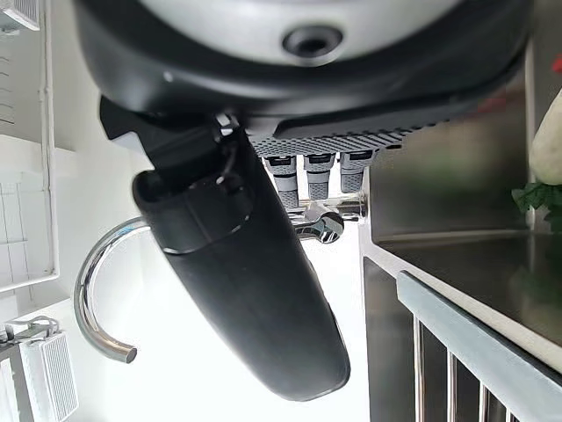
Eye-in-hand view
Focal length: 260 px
What's the camera depth reading for the spot at pixel (x=525, y=348)?
4.8 in
What's the camera depth reading for the spot at pixel (x=473, y=64)?
1.9 in
What's the camera depth reading for the spot at pixel (x=439, y=20)?
1.6 in
What's the camera depth reading for the spot at pixel (x=280, y=141)?
2.7 in
What's the camera depth reading for the spot at pixel (x=453, y=295)?
7.2 in
